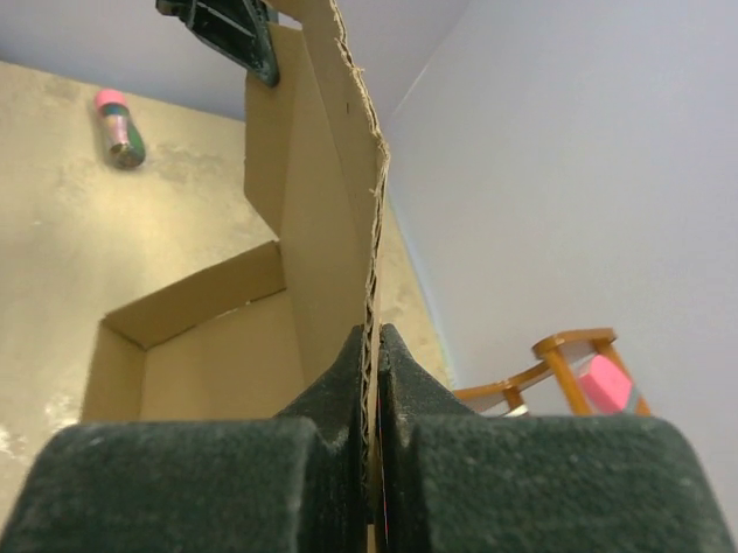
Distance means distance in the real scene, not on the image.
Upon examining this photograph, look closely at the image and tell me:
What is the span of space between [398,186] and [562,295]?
0.436 m

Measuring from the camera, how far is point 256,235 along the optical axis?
708 mm

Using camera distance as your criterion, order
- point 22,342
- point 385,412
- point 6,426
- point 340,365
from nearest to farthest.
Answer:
point 385,412 → point 340,365 → point 6,426 → point 22,342

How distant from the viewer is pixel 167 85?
0.783m

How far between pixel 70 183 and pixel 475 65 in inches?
25.24

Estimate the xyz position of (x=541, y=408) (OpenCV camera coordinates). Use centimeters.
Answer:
(23.0, 17.7, 60.3)

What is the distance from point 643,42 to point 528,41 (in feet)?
0.607

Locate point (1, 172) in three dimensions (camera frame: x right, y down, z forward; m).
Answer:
(-0.454, -0.129, 0.571)

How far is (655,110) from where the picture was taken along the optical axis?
1.703 feet

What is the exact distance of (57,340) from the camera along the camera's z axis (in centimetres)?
49.3

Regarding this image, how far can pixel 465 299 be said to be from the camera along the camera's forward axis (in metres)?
0.744

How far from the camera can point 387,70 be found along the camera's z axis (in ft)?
2.866

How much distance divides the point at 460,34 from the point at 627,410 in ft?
2.273

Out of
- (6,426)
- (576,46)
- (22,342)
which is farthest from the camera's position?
(576,46)

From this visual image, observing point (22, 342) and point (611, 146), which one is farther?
point (611, 146)

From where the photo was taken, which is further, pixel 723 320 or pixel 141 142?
pixel 141 142

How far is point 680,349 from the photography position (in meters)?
0.472

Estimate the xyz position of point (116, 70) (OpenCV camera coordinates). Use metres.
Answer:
(-0.407, -0.331, 0.742)

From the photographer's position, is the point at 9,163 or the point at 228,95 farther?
the point at 228,95

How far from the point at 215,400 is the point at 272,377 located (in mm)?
58

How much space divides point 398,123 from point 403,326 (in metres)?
0.444

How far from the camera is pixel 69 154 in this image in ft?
2.069

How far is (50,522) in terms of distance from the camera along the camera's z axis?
1.19 inches
